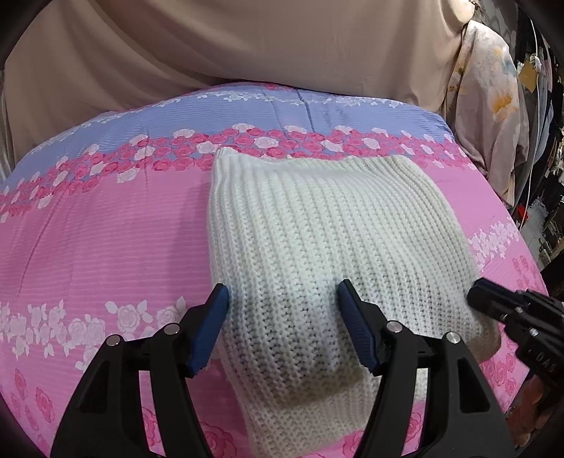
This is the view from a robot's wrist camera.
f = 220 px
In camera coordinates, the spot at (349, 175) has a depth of 18.5 centimeters.
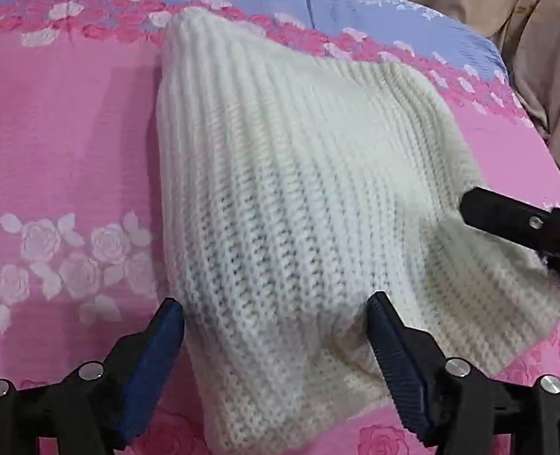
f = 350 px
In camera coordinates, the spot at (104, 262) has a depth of 15.9 centimeters.
